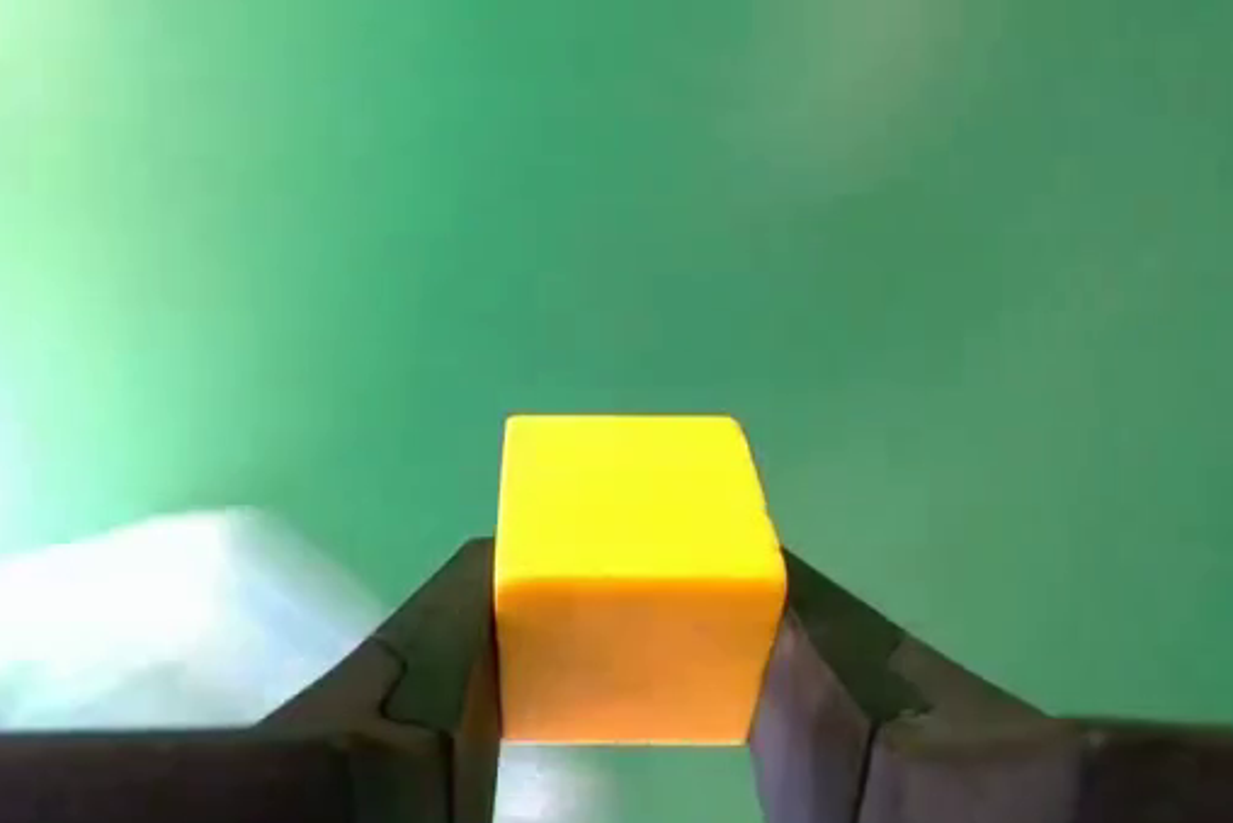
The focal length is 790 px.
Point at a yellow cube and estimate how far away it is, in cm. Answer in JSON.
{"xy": [637, 549], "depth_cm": 8.3}
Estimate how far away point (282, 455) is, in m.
0.273
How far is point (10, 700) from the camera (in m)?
0.357
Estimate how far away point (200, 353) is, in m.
0.274
